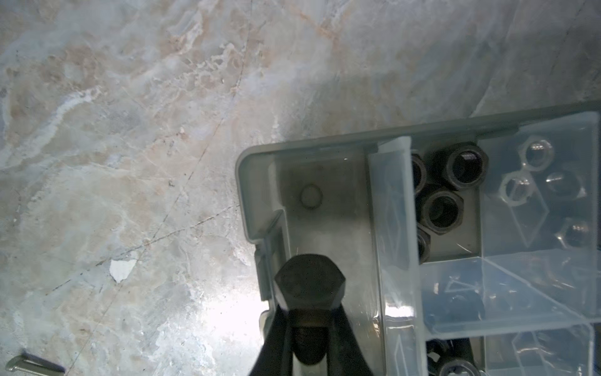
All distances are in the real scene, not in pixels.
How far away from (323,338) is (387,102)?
12.3 cm

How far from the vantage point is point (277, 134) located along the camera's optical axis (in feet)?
0.444

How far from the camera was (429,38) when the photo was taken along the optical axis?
12.9 cm

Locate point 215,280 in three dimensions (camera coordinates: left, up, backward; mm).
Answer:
(61, -61, -146)

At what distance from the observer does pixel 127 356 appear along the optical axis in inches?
5.99

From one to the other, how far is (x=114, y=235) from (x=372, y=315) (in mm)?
183

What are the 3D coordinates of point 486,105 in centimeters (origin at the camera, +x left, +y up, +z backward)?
(-11.3, 4.7, -13.1)

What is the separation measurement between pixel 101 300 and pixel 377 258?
0.636ft

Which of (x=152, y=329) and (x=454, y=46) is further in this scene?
(x=152, y=329)

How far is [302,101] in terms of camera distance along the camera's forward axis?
5.26 inches

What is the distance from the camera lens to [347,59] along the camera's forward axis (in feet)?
0.429

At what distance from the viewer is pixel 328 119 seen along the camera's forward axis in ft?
0.439

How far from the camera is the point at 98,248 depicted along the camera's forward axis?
14.5 centimetres

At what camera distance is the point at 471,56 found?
129 millimetres

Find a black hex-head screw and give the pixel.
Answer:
(309,286)

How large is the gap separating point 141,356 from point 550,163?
11.57 inches

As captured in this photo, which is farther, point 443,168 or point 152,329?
point 152,329
